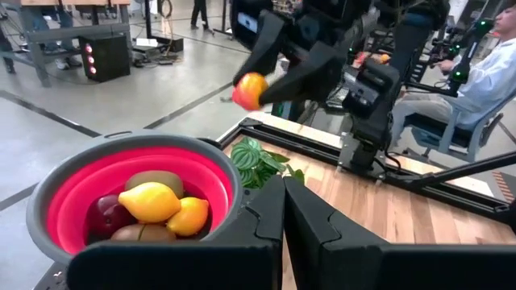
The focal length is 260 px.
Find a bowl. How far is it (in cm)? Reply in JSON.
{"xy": [90, 176], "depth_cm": 30.1}
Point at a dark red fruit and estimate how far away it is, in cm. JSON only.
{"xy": [108, 217], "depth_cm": 27.6}
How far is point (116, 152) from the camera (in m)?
0.328
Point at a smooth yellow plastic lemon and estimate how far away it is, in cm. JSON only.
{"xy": [151, 202], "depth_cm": 27.0}
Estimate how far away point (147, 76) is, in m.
3.413
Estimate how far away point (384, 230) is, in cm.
55.6
